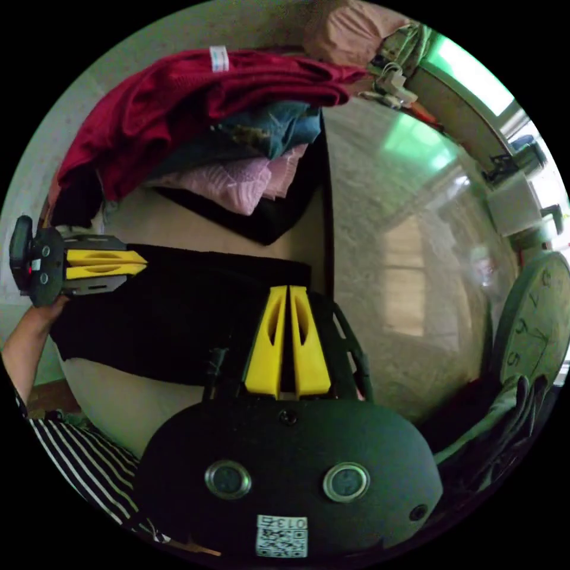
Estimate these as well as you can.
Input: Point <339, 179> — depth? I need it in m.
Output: Maybe 0.166 m.
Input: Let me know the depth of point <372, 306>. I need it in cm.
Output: 15.8 cm, roughly.
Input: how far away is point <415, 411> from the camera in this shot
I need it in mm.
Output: The depth is 151 mm.
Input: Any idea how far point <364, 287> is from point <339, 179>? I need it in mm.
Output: Somewhere around 130 mm.
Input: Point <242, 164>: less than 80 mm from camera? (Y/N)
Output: N.
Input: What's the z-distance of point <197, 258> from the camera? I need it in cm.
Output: 20.1 cm from the camera.
